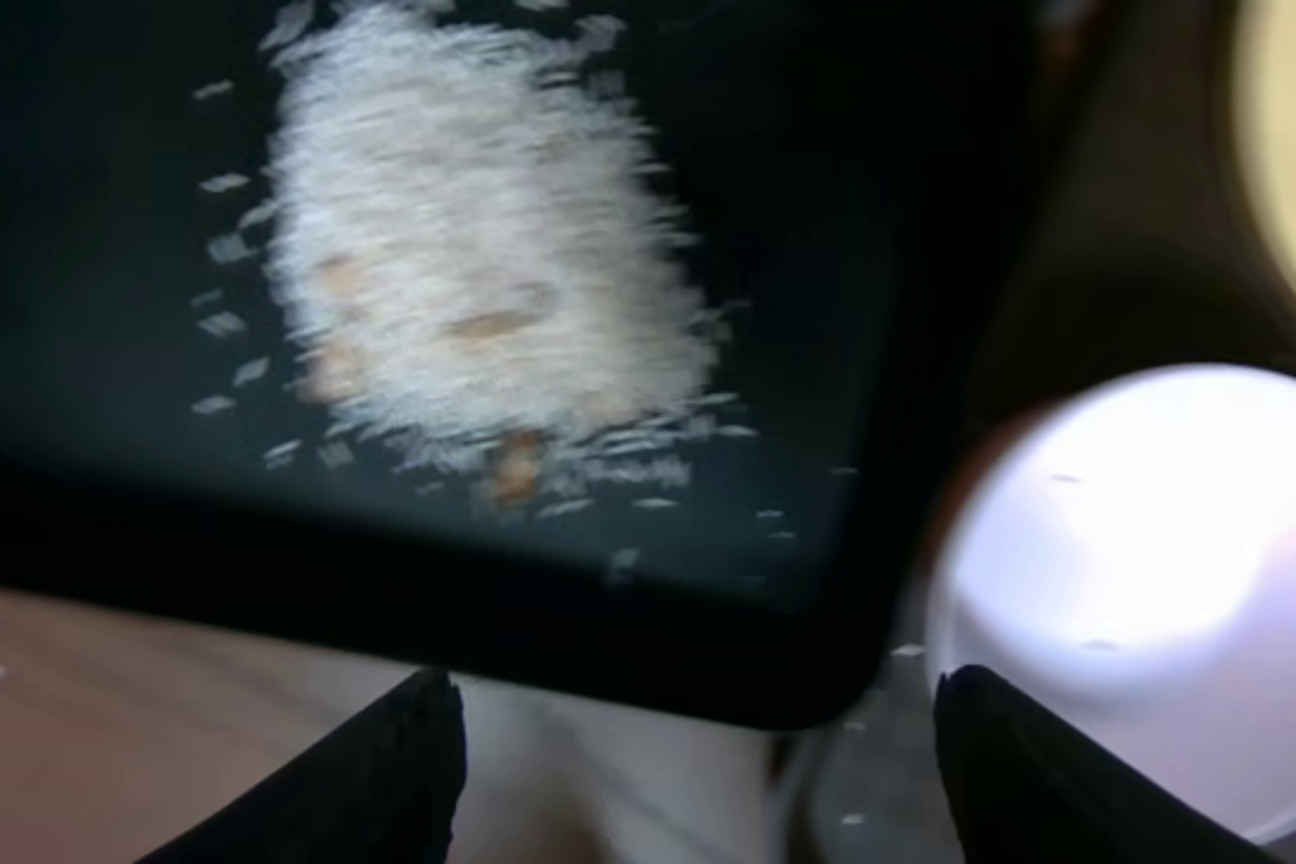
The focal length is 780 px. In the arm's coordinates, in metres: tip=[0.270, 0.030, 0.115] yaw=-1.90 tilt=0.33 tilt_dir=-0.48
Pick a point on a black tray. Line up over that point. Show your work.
Black tray: at (836, 109)
Going straight down, the gripper lands at: (669, 498)
Offset right in the picture ≈ 0.044 m
Offset up in the picture ≈ 0.104 m
Picture right, in the arm's axes = (cos(yaw), sin(yaw)) = (cos(-1.90), sin(-1.90)) = (-0.323, -0.946)
Picture up, in the arm's axes = (-sin(yaw), cos(yaw)) = (0.946, -0.323)
Move = offset right · picture right + offset up · picture up = 0.044 · (-0.323, -0.946) + 0.104 · (0.946, -0.323) = (0.084, -0.075) m
New position = tip + move = (0.270, 0.030) + (0.084, -0.075) = (0.354, -0.045) m
Distance to move = √(0.084² + (-0.075)²) = 0.113 m
Already lined up (within 0.02 m)? 0.113 ≥ 0.02, so no
